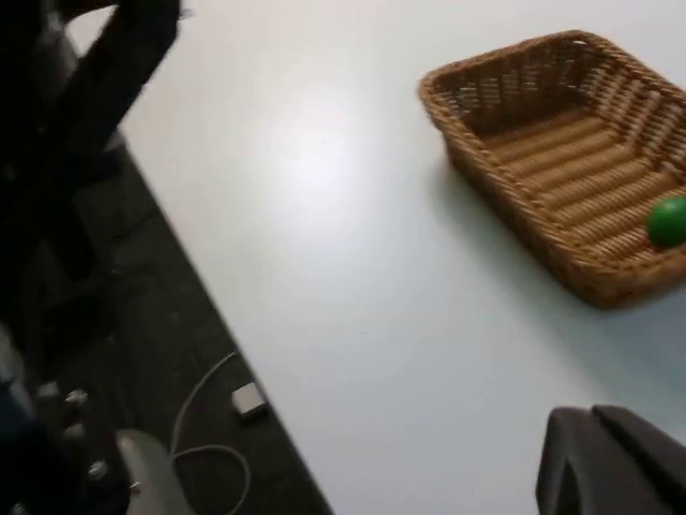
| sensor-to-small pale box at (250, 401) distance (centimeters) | 137.0 |
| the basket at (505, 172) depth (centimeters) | 51.0 |
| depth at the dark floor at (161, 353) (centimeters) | 150.6 |
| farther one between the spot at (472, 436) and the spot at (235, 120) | spot at (235, 120) |
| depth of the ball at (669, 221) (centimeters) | 48.4 |
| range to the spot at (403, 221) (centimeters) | 55.8 |
